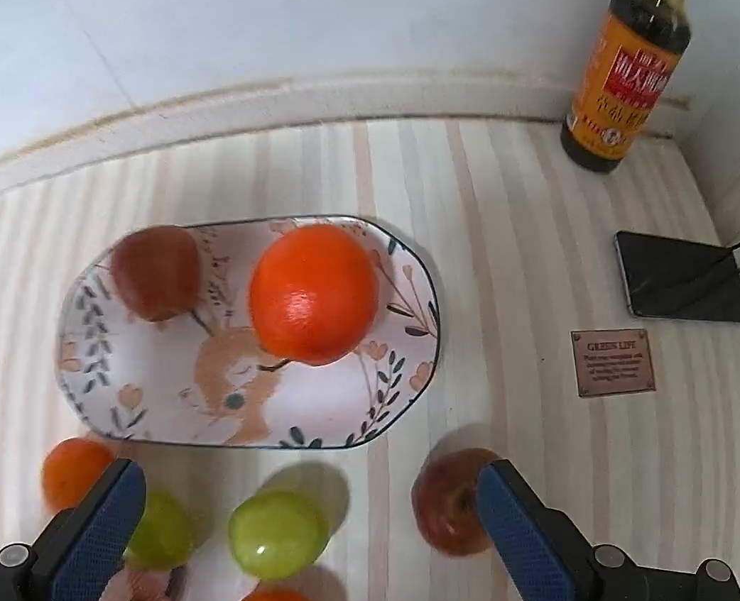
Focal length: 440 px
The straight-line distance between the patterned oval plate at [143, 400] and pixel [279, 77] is 29 cm.
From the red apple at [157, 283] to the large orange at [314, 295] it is 11 cm.
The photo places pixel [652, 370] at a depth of 30 cm.
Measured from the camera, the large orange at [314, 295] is 23 cm away.
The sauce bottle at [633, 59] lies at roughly 24 cm from the camera.
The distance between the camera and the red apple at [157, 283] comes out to 26 cm.
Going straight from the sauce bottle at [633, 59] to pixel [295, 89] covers 27 cm.
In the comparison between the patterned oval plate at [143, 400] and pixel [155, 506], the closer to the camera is pixel [155, 506].
